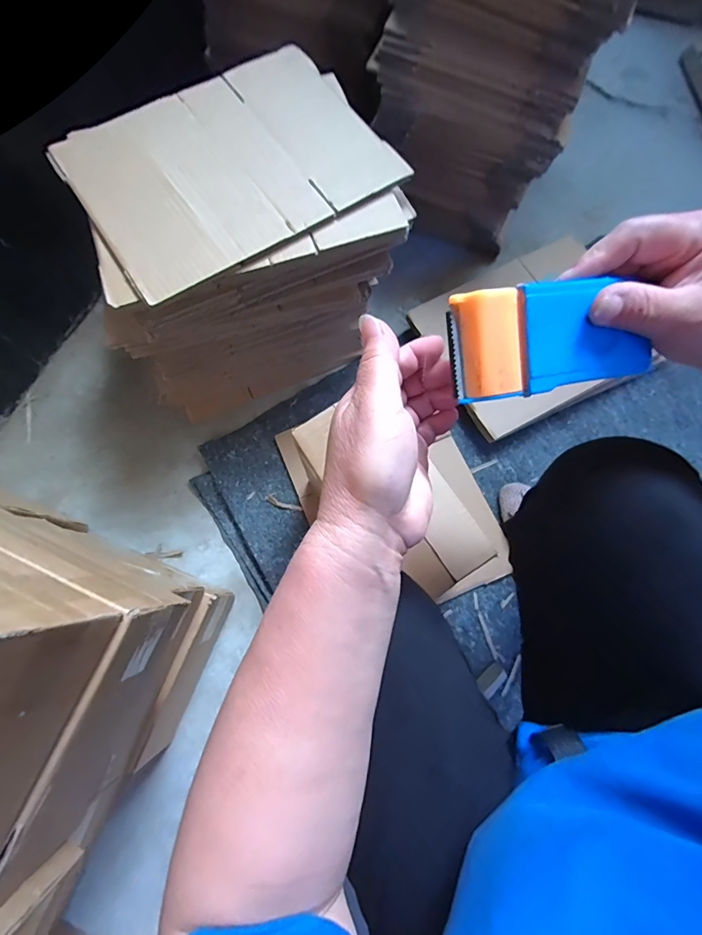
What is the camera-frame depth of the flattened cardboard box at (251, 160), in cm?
56.4
